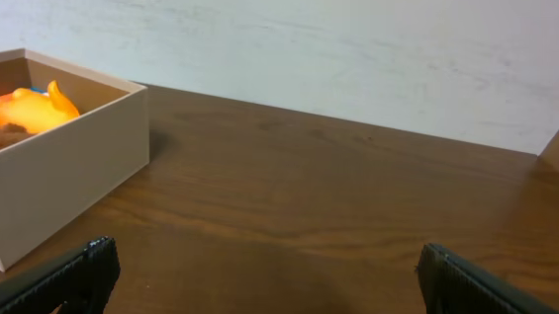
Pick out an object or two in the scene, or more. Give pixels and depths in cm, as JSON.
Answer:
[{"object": "container", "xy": [60, 178], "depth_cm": 27.5}, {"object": "yellow toy", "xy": [25, 110], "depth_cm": 32.3}, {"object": "white wall", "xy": [348, 51], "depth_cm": 57.4}]

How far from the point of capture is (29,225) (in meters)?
0.261

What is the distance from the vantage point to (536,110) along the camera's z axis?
621mm

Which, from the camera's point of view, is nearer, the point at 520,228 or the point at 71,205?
the point at 71,205

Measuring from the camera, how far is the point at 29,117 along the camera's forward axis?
0.321 m

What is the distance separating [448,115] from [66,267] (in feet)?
2.236

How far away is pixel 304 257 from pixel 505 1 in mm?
533

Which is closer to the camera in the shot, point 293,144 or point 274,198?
point 274,198

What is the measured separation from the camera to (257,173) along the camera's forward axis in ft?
1.413

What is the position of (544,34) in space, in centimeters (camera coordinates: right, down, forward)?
(44.8, -20.8, 55.2)

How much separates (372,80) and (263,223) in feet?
1.245

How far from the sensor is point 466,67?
58.3 centimetres

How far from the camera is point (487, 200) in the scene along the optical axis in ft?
1.581

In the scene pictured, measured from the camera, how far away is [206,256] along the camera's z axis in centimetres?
30.2

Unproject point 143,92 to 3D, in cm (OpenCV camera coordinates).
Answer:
(-15.0, -7.2, 34.7)

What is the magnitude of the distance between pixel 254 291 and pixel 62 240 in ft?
0.595

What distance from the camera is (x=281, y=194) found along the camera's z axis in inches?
15.86

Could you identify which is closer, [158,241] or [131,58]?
[158,241]
